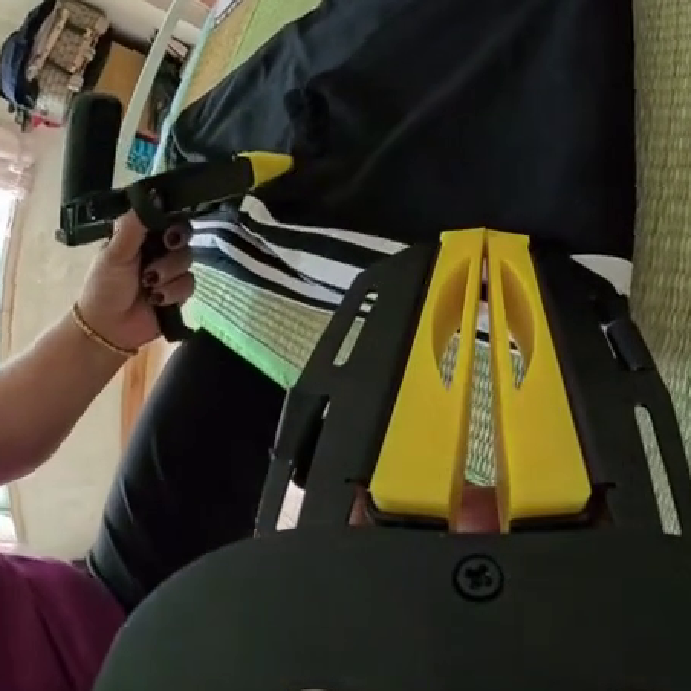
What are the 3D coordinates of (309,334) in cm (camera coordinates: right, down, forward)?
(-3.0, -0.9, 36.0)

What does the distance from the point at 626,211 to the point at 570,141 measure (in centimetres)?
4.3

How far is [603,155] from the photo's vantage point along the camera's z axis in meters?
0.15

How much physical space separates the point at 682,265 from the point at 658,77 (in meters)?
0.11

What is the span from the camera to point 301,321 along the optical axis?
1.220ft

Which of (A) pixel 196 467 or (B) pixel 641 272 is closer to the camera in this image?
(B) pixel 641 272

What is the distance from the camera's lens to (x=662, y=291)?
0.16 metres

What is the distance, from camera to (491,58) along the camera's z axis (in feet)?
0.65

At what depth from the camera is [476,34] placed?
21.3 cm

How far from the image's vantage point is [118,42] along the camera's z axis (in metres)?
2.27

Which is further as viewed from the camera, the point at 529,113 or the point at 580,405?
the point at 529,113

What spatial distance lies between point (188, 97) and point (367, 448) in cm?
107.1

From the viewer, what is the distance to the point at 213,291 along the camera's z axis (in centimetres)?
54.2

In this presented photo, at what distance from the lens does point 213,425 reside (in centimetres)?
55.7

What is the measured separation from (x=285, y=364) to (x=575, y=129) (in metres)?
0.30

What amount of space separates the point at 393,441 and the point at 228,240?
1.387 ft

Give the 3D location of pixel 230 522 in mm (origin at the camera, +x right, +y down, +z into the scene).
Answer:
(-158, 230, 556)

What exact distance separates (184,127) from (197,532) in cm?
60.1

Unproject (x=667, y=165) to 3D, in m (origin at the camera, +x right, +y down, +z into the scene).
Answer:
(0.154, -0.083, 0.154)

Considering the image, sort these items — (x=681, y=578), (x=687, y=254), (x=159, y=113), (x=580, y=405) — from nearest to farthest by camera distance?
(x=681, y=578) < (x=580, y=405) < (x=687, y=254) < (x=159, y=113)

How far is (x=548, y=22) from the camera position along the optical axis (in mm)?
170

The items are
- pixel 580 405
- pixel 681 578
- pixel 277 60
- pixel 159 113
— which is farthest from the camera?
pixel 159 113

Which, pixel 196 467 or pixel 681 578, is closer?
pixel 681 578
